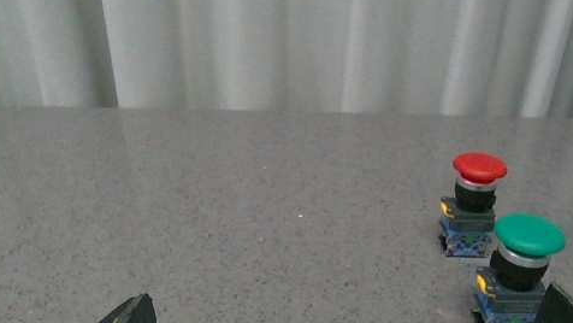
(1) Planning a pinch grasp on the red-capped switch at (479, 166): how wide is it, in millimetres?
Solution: The red-capped switch at (479, 166): about 36 millimetres.
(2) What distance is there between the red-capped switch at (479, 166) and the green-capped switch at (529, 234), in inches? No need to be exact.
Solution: Somewhere around 4 inches.
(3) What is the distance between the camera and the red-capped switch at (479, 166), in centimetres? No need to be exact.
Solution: The depth is 35 centimetres.
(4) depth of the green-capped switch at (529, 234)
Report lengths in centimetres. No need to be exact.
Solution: 27 centimetres, roughly.
